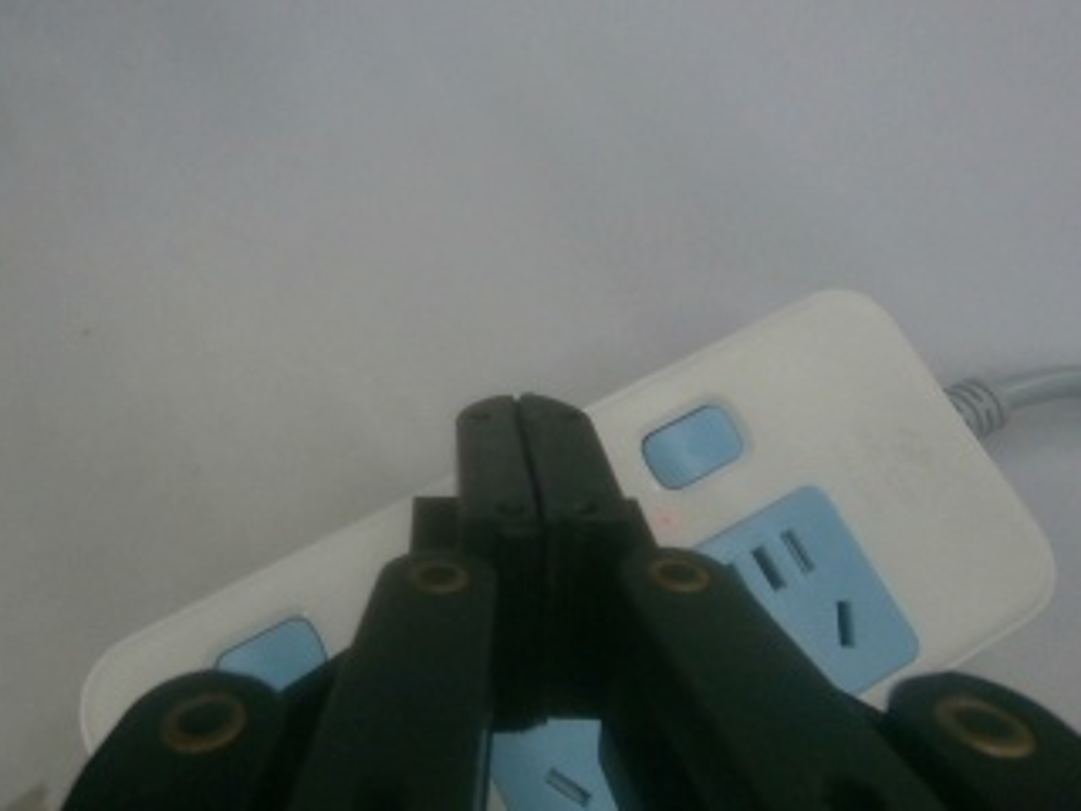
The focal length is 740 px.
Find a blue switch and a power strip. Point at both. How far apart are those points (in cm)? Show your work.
Blue switch: at (694, 447), depth ≈ 13.5 cm
Power strip: at (802, 464), depth ≈ 13.5 cm
Difference across the image ≈ 2.0 cm
Depth difference = 13.5 − 13.5 = 0.0 cm
Straight-line distance = √(difference across the image² + depth difference²) = √(2.0² + 0.0²) = 2.0 cm
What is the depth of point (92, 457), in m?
0.162
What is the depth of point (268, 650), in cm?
12.4
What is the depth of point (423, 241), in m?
0.178
